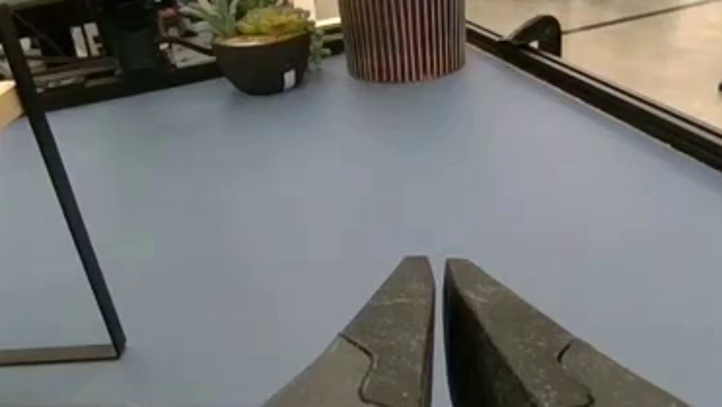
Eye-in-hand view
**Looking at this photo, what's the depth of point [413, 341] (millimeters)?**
73 millimeters

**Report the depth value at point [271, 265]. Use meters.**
0.370 meters

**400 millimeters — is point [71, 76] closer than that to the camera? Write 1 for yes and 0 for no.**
0

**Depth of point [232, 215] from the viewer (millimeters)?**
423 millimeters

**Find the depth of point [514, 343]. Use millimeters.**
72 millimeters

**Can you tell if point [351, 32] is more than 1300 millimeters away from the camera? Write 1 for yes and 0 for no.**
0

